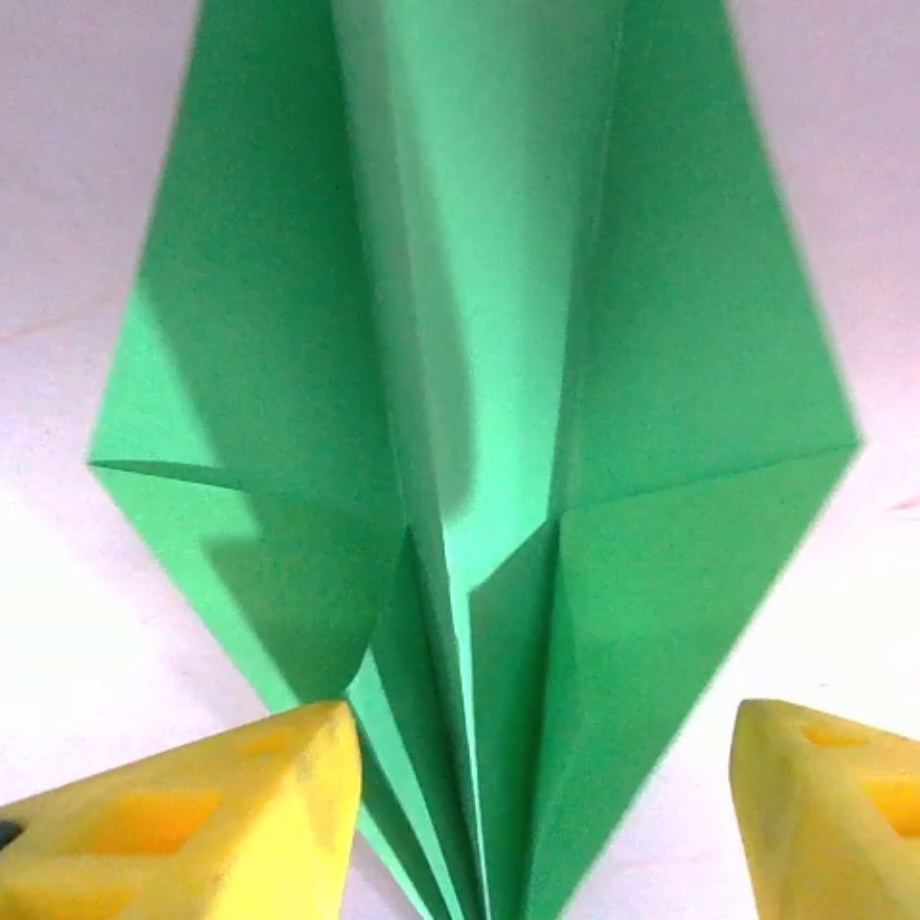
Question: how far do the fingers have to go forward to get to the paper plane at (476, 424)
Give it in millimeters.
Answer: 41

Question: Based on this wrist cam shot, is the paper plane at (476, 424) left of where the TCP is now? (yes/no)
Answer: Yes.

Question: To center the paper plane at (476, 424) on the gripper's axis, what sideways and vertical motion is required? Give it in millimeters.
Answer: 11 to the left and 25 up

